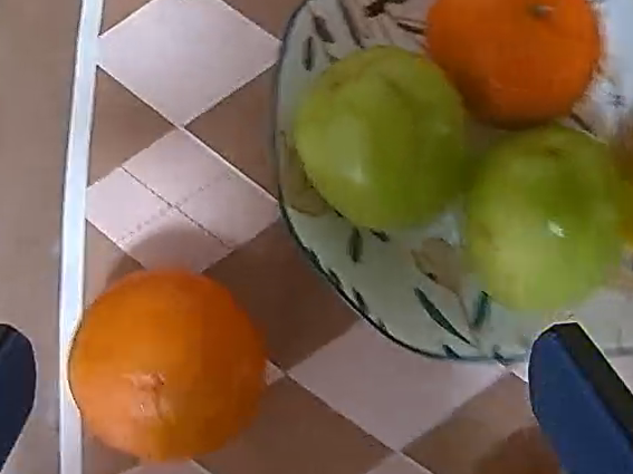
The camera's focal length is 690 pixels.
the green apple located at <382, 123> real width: 5.0cm
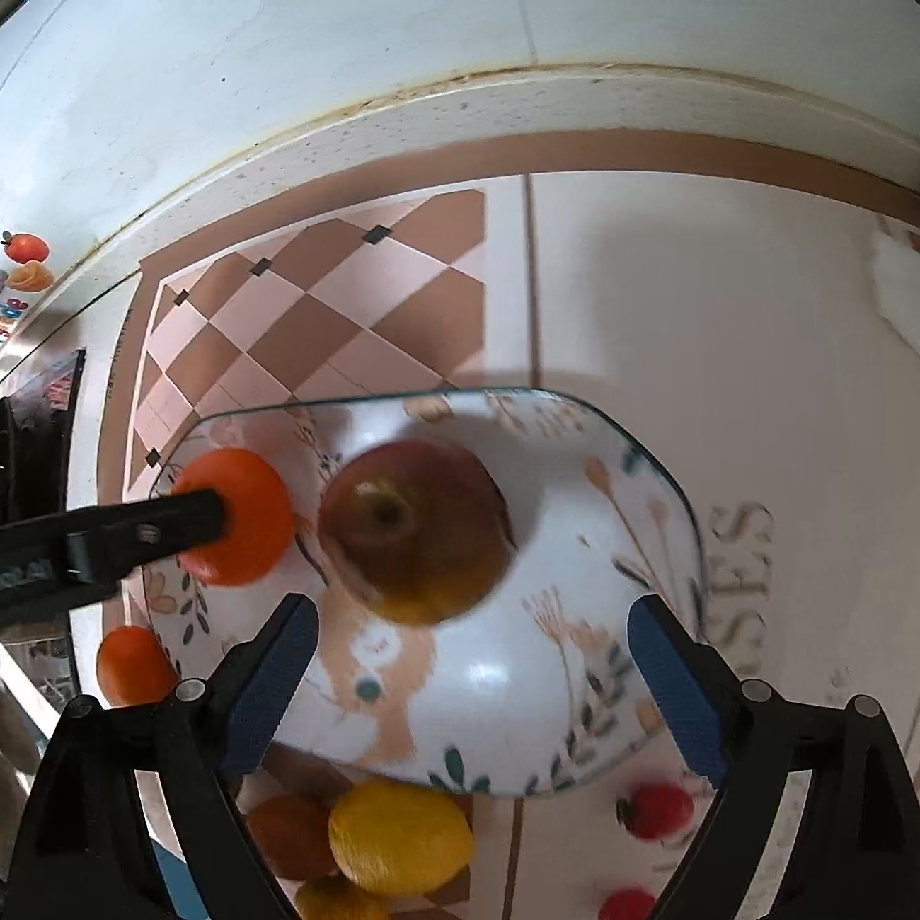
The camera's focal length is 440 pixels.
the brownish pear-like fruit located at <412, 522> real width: 5.6cm
